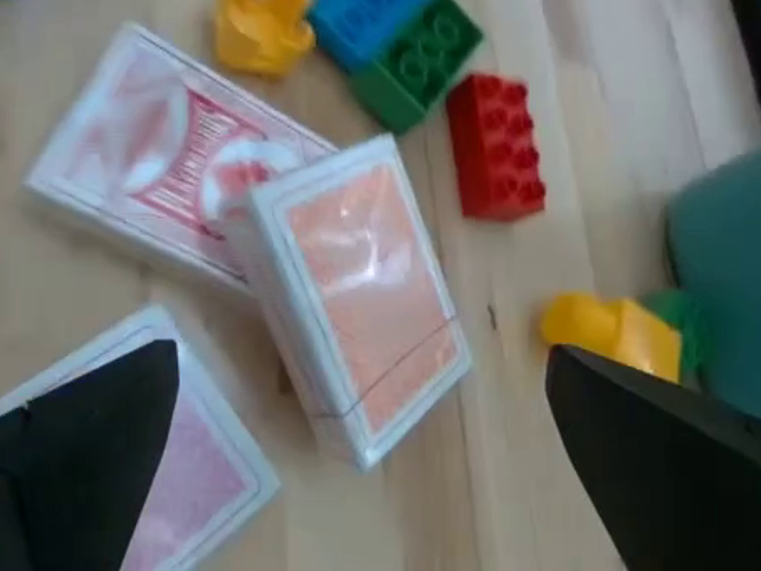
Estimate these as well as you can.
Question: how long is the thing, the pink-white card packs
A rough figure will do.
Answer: 9 cm

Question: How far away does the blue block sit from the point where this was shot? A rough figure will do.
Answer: 23 cm

